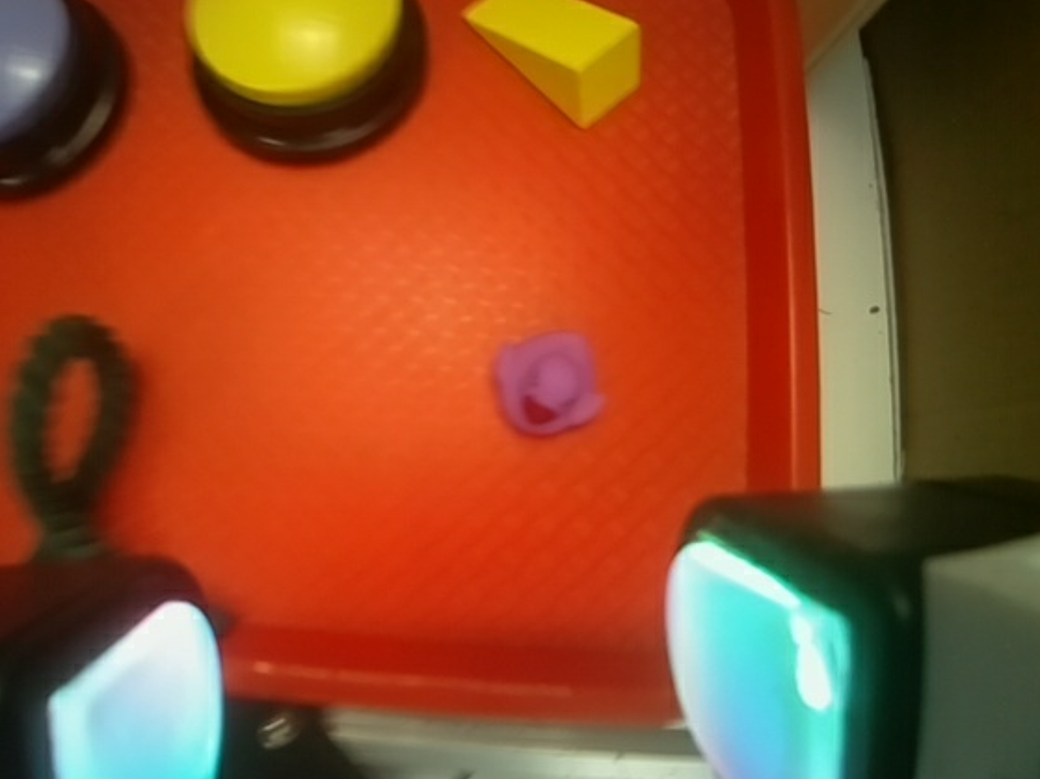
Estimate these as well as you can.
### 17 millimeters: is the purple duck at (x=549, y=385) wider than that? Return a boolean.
true

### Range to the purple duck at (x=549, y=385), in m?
Somewhere near 0.230 meters.

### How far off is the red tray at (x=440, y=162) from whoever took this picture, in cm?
25.2 centimeters.

